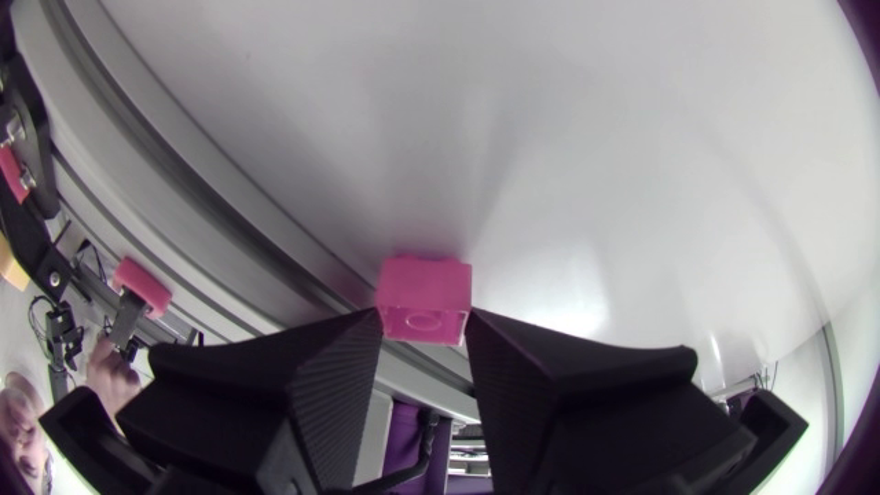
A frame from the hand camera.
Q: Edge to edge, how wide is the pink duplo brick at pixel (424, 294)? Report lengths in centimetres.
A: 2.9 cm
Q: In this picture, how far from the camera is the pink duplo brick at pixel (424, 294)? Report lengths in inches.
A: 3.8 in
